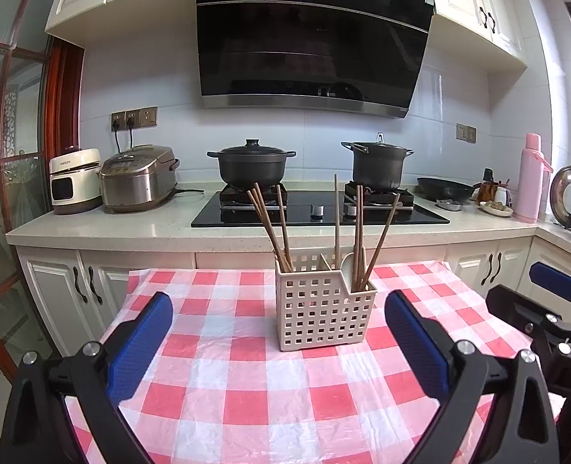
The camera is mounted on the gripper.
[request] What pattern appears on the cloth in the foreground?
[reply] The cloth has a pink and white checked pattern.
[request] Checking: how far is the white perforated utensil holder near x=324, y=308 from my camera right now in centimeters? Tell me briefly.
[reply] Roughly 35.9 cm from the viewpoint.
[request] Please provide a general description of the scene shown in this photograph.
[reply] The photograph shows a kitchen in which a light-coloured holder containing brown sticks stands on a cloth-covered surface in the foreground. Behind it, a pale counter carries cooking appliances, dark pots on a black hob, a dark pan and a pink bottle, with a black range hood above. Parts of a black gripper with blue pads are visible at the sides.
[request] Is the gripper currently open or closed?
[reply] The gripper is open.
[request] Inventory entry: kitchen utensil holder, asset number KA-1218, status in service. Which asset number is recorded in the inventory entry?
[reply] KA-1218
